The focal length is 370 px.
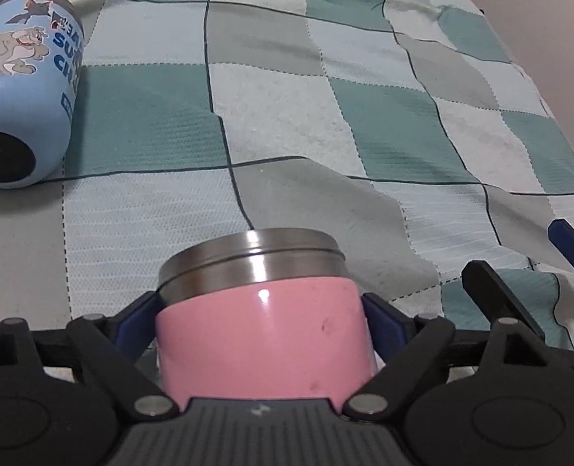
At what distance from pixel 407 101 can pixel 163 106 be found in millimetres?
208

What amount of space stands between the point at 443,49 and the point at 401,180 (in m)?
0.233

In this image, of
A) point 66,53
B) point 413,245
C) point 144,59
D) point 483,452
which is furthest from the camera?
point 144,59

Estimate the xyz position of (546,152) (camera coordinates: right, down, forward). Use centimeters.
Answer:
(28.6, -8.2, 32.3)

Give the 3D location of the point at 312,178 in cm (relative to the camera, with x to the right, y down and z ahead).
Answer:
(1.6, -3.5, 23.1)

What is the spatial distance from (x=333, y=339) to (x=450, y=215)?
179 millimetres

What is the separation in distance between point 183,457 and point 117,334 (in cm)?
6.7

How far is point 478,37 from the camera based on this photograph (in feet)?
1.361

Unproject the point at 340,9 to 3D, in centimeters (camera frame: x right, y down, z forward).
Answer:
(6.4, -24.7, 35.2)

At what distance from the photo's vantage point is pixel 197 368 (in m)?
0.106

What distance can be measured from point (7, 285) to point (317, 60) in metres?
0.293

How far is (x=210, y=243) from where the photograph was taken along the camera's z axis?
4.66 inches

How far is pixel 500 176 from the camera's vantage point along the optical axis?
28.7cm

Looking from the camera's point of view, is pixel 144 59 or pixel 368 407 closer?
pixel 368 407

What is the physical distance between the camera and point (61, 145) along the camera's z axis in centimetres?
16.9

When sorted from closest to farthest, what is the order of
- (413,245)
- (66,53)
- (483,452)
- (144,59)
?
(483,452) < (66,53) < (413,245) < (144,59)

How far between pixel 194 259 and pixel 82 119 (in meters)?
0.165

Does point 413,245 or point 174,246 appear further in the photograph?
point 413,245

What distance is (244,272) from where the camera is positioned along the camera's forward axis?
0.366 feet

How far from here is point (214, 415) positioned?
6.1 centimetres

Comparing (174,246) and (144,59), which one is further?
(144,59)

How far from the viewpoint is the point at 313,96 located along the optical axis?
0.274 meters

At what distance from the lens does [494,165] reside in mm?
292
